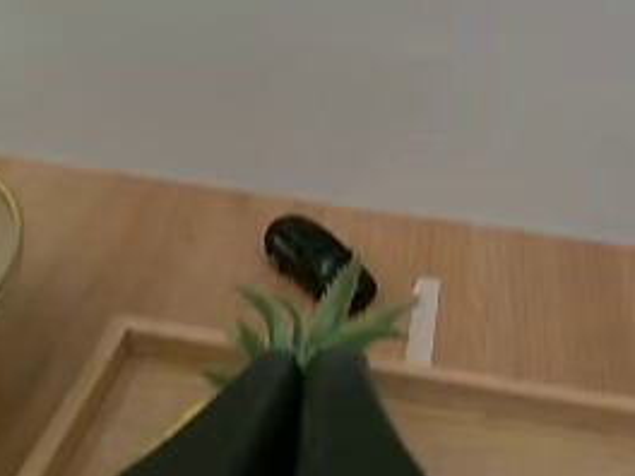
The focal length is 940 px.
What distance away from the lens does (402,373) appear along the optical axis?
391 millimetres

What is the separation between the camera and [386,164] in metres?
0.525

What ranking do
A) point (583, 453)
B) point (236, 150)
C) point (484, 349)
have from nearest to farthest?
point (583, 453) < point (484, 349) < point (236, 150)

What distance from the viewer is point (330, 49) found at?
1.614 ft

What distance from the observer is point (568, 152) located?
0.499 m

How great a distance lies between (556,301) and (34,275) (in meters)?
0.260

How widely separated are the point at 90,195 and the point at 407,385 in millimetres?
233

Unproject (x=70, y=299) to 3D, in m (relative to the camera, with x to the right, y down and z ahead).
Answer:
(-0.115, 0.028, 0.460)

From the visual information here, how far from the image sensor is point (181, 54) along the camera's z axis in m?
0.510

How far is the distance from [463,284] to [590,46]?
0.459 feet

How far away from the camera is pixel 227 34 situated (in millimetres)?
499

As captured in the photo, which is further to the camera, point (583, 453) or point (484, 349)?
point (484, 349)

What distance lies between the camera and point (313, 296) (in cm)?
47.0

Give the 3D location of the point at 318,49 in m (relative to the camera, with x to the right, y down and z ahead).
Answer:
(0.001, -0.101, 0.493)

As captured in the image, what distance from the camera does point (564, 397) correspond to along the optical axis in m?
0.385

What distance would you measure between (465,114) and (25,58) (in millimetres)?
247

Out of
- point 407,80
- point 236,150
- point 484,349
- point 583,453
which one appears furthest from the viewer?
point 236,150

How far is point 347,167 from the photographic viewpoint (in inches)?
20.85

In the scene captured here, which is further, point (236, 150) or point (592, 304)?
point (236, 150)

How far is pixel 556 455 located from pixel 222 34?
0.274 m

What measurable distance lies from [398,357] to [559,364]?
76mm

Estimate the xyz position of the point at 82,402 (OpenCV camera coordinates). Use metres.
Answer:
(-0.088, 0.062, 0.375)

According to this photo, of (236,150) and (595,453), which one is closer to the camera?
(595,453)
